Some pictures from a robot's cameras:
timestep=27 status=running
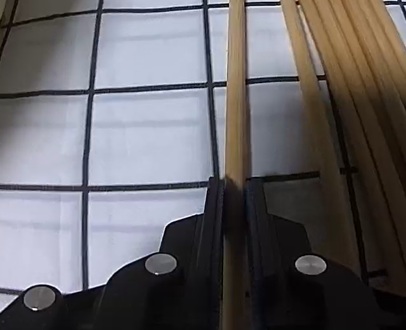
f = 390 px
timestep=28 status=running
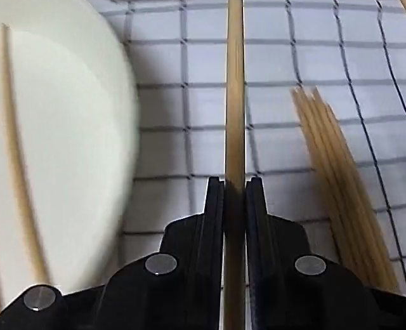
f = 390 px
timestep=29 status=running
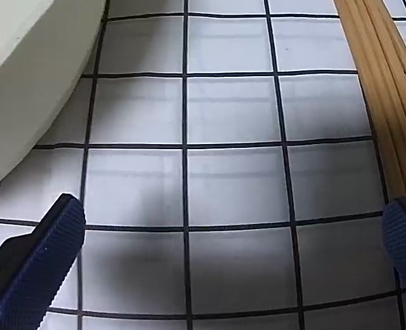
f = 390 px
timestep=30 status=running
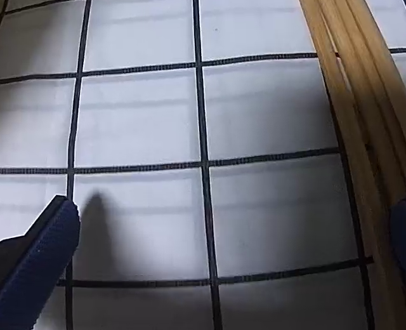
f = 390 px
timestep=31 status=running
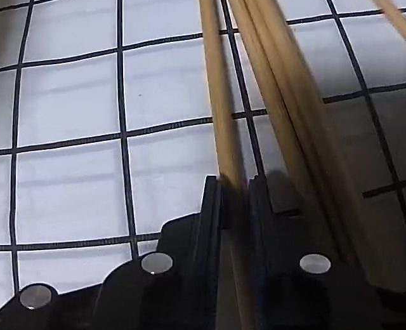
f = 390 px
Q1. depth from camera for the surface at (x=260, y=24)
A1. The z-distance from the camera to the surface at (x=260, y=24) is 150 millimetres.

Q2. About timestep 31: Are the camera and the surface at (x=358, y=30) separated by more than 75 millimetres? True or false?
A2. true

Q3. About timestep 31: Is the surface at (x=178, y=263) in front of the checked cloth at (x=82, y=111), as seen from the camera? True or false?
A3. true

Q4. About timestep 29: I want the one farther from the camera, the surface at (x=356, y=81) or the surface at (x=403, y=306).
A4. Given the surface at (x=356, y=81) and the surface at (x=403, y=306), the farther one from the lens is the surface at (x=356, y=81).

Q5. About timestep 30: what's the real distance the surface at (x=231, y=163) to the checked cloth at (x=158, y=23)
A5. The distance separating the surface at (x=231, y=163) and the checked cloth at (x=158, y=23) is roughly 65 millimetres.

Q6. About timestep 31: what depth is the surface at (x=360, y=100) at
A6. The depth of the surface at (x=360, y=100) is 140 millimetres.

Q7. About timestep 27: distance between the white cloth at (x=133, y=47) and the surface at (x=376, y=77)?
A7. The white cloth at (x=133, y=47) and the surface at (x=376, y=77) sit about 100 millimetres from each other.

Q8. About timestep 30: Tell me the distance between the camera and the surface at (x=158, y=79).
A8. Judging by eye, the surface at (x=158, y=79) is 141 millimetres from the camera.

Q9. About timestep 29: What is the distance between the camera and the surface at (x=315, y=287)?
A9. Along the camera's viewing axis, the surface at (x=315, y=287) is 161 millimetres out.

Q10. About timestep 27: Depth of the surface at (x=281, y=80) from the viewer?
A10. Relative to the camera, the surface at (x=281, y=80) sits at a depth of 146 millimetres.

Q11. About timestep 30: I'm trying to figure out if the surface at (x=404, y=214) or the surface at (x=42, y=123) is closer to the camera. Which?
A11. The surface at (x=404, y=214) and the surface at (x=42, y=123) differ in depth, and the closer of them is the surface at (x=404, y=214).

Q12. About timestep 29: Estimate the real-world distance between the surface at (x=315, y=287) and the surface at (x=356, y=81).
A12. In the real scene, the surface at (x=315, y=287) and the surface at (x=356, y=81) are separated by 108 millimetres, point to point.

